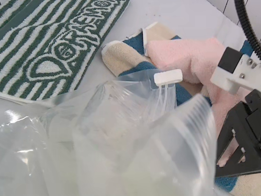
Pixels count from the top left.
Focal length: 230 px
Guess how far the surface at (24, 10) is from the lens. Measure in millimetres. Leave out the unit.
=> 485
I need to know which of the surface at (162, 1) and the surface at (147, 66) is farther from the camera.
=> surface at (162, 1)
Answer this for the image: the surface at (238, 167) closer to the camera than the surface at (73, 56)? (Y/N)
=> Y
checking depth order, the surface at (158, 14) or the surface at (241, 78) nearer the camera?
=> surface at (241, 78)
